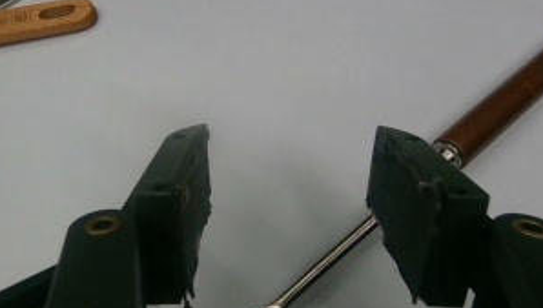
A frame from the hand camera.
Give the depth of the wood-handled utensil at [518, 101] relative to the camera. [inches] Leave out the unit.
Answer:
7.6
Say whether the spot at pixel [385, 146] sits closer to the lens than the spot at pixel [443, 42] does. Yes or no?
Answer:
yes
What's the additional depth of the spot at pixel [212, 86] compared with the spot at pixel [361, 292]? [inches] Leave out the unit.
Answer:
1.9
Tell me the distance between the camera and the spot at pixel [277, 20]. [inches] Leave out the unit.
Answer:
9.2
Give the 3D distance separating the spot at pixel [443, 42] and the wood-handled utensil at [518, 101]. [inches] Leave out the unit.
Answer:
2.3
